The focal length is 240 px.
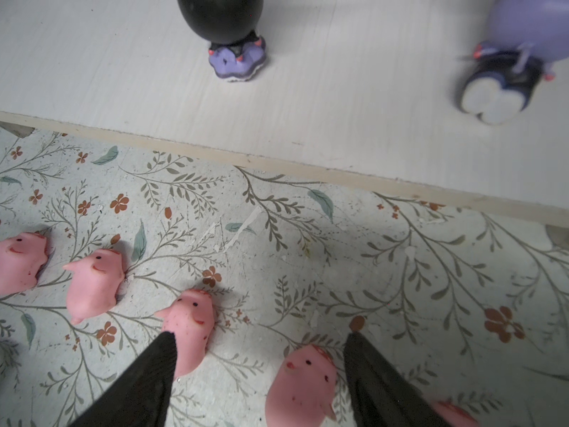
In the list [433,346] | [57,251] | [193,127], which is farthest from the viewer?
[57,251]

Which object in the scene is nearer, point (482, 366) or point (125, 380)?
point (125, 380)

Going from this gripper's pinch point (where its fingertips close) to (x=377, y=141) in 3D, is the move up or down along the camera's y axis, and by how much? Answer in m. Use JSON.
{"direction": "up", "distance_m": 0.080}

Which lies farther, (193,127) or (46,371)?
(46,371)

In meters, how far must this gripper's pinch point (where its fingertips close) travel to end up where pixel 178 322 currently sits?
0.072

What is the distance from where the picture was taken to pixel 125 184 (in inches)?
7.79

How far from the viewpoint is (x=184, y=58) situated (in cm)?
14.2

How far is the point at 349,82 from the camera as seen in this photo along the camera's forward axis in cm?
12.6

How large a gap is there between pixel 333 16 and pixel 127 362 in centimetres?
24.8

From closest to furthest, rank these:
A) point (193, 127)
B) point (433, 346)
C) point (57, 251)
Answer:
point (193, 127), point (433, 346), point (57, 251)

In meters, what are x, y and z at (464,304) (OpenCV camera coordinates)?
(0.106, 0.051, 0.156)

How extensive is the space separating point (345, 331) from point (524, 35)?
15.2 cm

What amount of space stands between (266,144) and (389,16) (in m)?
0.095

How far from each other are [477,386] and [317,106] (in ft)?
0.548

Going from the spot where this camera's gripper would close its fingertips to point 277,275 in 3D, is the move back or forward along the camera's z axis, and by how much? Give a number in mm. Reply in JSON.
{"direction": "forward", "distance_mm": 74}

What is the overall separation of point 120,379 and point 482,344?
182 millimetres

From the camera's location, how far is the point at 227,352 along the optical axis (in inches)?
6.24

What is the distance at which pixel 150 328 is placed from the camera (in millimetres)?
166

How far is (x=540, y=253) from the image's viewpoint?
16.0cm

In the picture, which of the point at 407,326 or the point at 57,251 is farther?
the point at 57,251

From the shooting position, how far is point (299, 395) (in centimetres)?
12.8

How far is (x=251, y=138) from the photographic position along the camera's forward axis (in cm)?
12.3

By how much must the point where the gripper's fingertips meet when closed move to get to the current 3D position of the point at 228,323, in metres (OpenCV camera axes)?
(-0.029, 0.022, 0.068)

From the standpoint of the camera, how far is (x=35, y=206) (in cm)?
20.1

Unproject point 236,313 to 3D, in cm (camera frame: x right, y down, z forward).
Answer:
(-3.4, 6.4, 16.4)

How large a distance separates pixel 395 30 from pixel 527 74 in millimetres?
62

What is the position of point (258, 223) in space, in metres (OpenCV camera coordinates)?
(-0.020, 0.007, 0.179)
